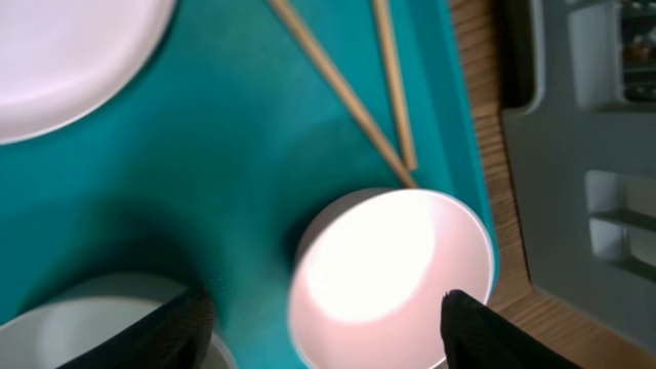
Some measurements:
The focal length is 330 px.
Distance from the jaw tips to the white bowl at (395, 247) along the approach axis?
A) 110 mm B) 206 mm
A
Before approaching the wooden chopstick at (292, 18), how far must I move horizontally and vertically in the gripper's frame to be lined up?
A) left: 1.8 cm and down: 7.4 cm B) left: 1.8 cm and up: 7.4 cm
B
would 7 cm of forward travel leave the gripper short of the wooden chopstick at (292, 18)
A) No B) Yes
B
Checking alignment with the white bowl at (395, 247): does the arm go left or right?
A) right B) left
A
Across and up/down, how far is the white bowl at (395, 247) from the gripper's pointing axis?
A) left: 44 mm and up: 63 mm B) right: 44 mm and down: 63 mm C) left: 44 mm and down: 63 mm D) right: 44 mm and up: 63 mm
B
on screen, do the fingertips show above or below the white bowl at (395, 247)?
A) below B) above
A
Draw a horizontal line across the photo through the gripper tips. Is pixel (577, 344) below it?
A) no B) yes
B
